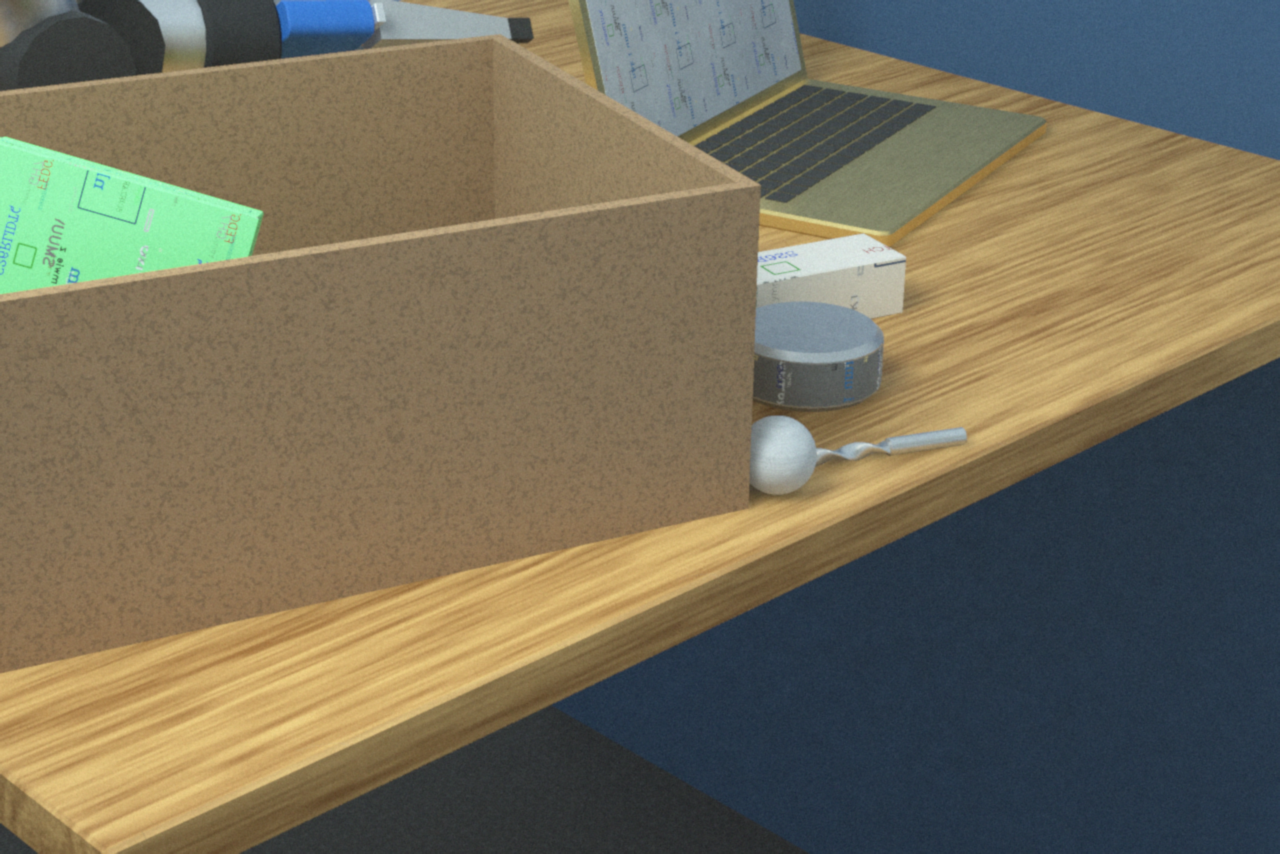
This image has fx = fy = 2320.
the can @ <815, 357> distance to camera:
1.3m
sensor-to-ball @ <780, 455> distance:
1.2m
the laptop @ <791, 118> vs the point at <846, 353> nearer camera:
The point at <846, 353>
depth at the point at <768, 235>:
1.5m
